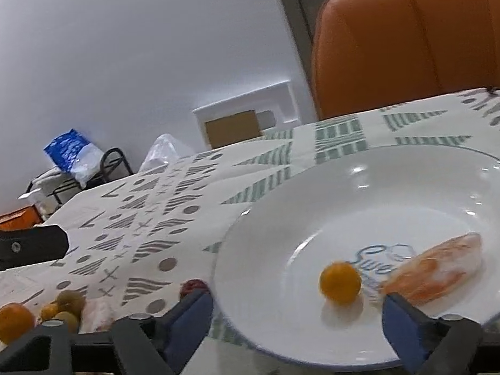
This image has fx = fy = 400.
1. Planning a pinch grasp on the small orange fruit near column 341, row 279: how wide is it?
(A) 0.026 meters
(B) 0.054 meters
A
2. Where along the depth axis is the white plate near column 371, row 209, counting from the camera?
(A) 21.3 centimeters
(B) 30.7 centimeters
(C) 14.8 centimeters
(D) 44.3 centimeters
B
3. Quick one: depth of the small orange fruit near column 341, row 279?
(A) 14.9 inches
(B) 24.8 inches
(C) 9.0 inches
C
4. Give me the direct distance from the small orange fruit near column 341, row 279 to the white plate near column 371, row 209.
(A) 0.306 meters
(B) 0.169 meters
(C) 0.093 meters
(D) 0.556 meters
C
